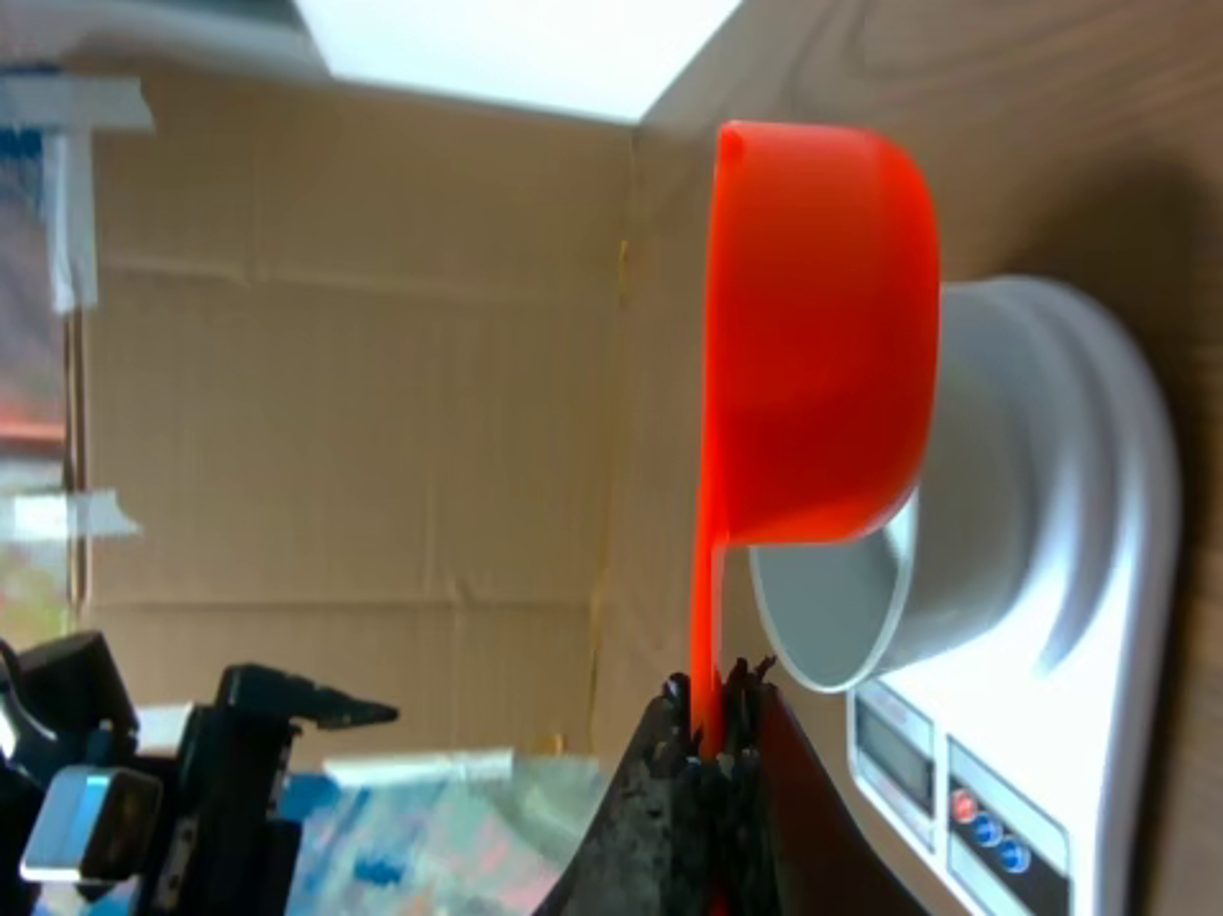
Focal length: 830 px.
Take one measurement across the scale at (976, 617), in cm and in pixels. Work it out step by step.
Real size ≈ 13.7 cm
Edge pixels: (754, 559), (1164, 618)
Size in pixels = √((1164 - 754)² + (618 - 559)²) = 414 px
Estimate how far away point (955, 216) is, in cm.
35.0
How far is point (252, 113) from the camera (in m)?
0.92
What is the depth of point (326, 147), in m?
0.94
